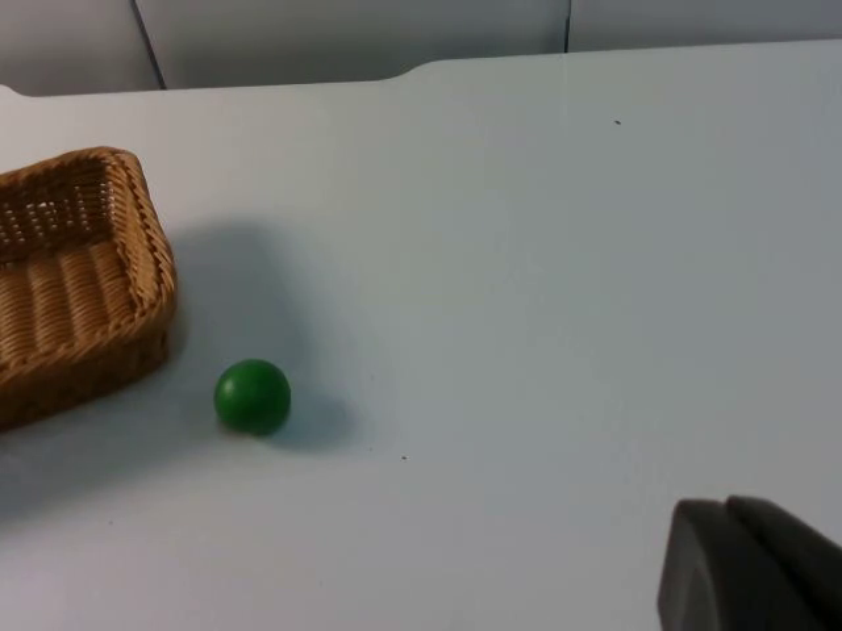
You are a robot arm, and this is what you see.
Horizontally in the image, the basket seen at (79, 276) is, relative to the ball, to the left.
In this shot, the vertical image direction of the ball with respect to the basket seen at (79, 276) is down.
